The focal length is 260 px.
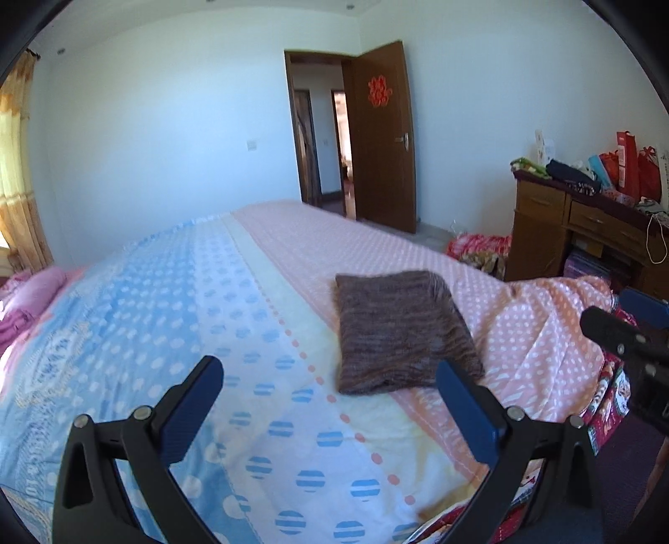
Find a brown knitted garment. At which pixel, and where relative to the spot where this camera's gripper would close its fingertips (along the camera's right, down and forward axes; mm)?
[401, 331], offset (109, 32, 228)

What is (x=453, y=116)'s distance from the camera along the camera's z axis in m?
1.569

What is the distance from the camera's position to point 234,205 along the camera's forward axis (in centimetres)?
220.8

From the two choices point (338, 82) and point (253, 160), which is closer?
point (253, 160)

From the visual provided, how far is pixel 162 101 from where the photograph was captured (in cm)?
145.8

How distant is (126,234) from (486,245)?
2.937m

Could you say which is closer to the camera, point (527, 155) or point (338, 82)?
point (527, 155)

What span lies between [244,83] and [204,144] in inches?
28.20

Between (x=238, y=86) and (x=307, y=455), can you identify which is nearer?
(x=307, y=455)

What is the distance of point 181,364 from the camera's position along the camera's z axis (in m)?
0.370

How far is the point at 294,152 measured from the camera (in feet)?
7.483

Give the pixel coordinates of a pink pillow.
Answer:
(29, 293)

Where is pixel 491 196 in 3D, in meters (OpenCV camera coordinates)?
(1.268, -0.689, 1.599)

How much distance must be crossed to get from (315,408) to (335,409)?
25mm

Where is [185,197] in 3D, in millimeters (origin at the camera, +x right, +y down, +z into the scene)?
(-1271, -791, 1957)

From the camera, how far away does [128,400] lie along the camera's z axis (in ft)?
0.976

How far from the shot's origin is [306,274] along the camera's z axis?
60.7 cm

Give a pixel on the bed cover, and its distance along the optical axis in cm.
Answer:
(167, 335), 44.5 cm

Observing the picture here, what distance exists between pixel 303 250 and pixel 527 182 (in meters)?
1.146

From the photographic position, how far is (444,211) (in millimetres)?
2087
